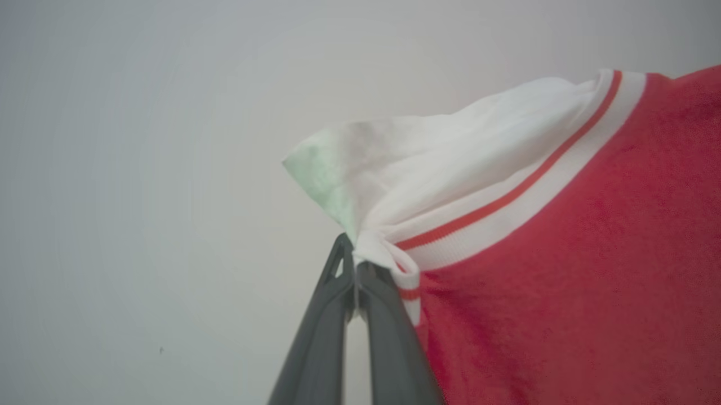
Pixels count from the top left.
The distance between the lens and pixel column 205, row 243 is 10.7 inches.
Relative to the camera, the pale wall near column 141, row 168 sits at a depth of 10.3 inches.
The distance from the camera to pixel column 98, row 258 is 10.4 inches.
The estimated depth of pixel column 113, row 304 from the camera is 10.8 inches.
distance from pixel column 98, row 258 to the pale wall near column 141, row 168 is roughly 4.0 inches
